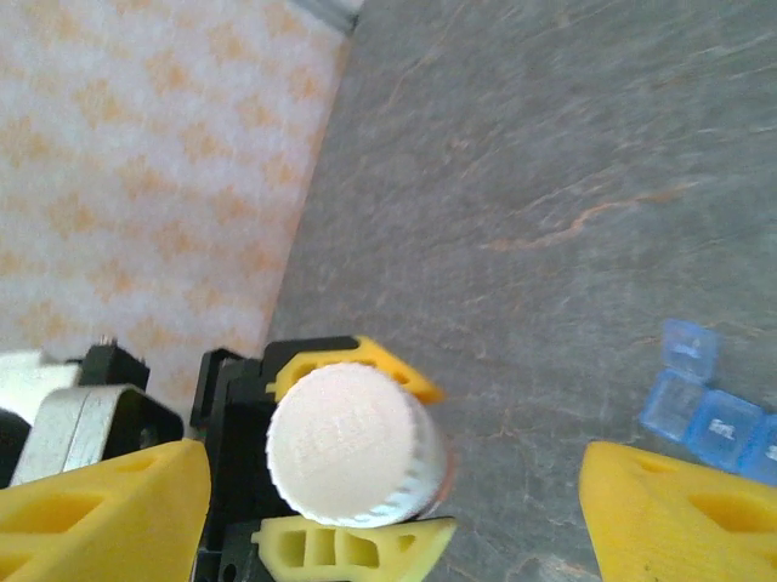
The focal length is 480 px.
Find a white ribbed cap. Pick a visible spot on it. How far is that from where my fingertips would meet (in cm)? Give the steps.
Where the fingertips would meet: pixel (395, 465), depth ≈ 9.3 cm
White ribbed cap: pixel (357, 454), depth ≈ 11.8 cm
Forward = object depth − fingertip depth = 11.8 − 9.3 = 2.5 cm
Right of the fingertips ≈ -0.9 cm
Down from the fingertips ≈ 0.6 cm
Distance = √(forward² + right² + down²) = √(2.5² + (-0.9)² + 0.6²) = 2.7 cm
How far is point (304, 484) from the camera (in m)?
0.116
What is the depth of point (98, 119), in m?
0.584
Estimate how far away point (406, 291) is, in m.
0.516
